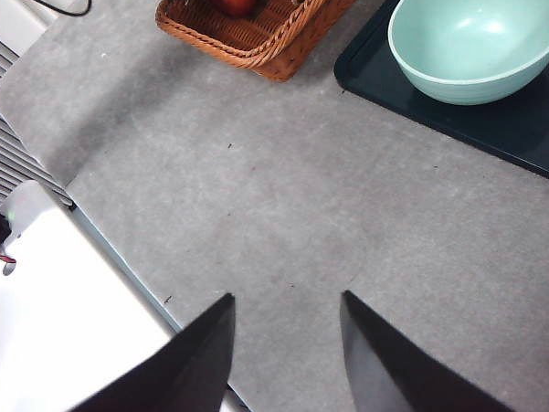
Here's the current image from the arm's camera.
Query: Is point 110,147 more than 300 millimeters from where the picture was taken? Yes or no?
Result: yes
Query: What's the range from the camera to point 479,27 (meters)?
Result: 0.339
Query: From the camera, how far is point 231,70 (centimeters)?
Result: 46.1
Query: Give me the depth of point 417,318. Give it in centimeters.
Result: 27.4
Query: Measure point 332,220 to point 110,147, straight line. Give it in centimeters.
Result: 29.9
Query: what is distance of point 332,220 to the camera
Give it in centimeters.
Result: 33.0
